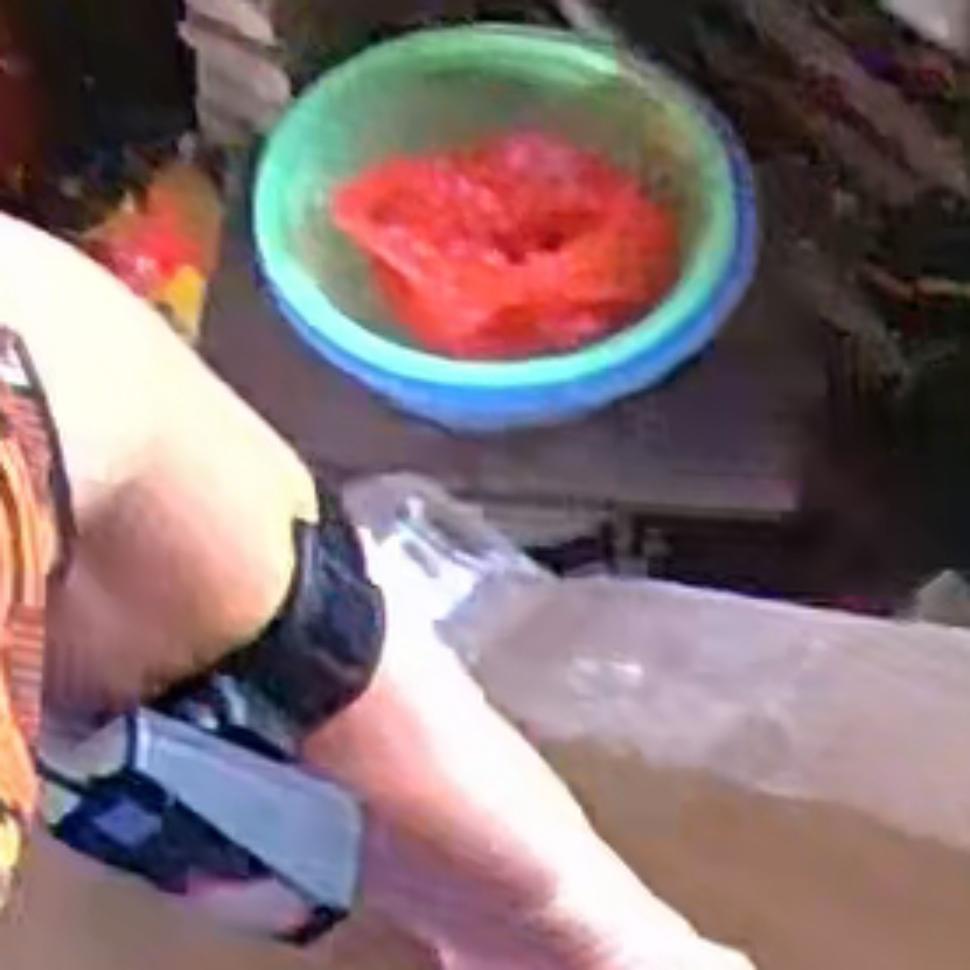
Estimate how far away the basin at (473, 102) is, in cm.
134.3
